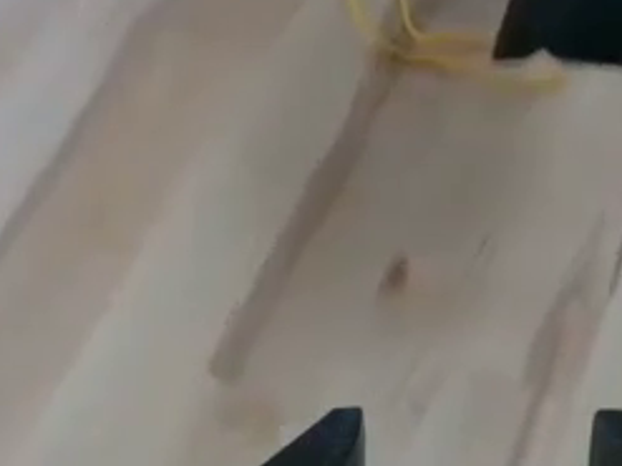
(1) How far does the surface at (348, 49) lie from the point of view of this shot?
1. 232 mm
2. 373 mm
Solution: 2. 373 mm
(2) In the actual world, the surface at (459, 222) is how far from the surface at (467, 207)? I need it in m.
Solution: 0.008 m
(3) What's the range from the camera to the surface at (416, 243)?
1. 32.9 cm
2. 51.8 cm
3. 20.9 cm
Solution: 1. 32.9 cm
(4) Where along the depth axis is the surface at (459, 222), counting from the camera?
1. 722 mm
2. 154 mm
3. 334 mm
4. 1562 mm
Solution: 3. 334 mm
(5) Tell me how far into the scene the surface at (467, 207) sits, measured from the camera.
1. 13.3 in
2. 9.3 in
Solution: 1. 13.3 in
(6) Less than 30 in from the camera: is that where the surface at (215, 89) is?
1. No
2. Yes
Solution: 2. Yes
